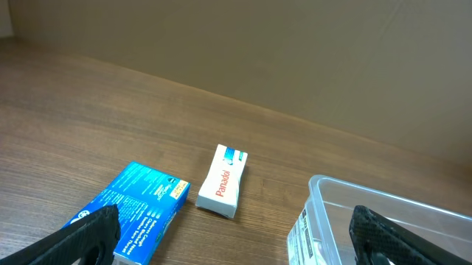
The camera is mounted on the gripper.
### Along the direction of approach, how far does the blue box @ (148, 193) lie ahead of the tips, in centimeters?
Approximately 13.3 cm.

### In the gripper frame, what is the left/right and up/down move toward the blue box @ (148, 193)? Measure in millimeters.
Go 95 mm to the left and 101 mm down.

